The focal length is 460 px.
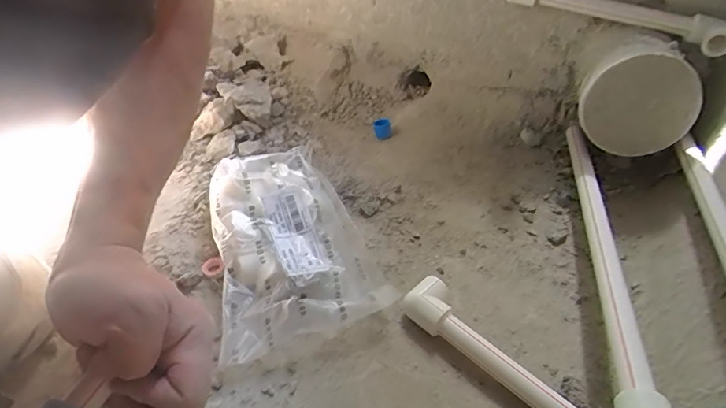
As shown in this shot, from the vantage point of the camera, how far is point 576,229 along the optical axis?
1.692 feet

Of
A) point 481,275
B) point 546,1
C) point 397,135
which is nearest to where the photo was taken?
point 481,275

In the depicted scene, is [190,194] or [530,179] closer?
[190,194]

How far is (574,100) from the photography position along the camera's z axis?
60.9cm

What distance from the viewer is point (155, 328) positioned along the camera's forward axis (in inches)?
10.35

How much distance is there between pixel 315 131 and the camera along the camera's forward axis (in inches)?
24.88

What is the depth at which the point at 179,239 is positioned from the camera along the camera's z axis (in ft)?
1.546

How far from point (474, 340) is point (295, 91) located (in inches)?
17.65

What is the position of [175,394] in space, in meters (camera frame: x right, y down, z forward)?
(-0.108, 0.110, 0.267)

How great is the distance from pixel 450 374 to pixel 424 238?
0.512ft

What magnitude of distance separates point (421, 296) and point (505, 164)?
276 mm

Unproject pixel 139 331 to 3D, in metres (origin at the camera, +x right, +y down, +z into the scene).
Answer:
(-0.123, 0.071, 0.256)

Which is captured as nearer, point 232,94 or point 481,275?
point 481,275

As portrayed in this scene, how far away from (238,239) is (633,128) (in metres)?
0.425

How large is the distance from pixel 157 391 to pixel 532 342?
0.303 m

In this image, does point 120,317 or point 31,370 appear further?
point 31,370

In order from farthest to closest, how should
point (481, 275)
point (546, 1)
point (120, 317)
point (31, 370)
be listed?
point (546, 1) > point (481, 275) > point (31, 370) > point (120, 317)

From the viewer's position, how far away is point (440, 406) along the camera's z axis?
0.364 meters

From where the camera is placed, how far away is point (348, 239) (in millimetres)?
455

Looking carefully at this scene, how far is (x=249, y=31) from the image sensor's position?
2.434ft

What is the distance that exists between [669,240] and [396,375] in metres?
0.322

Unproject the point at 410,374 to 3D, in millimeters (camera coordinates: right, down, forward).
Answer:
(39, 140, 380)

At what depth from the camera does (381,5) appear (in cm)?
64.8
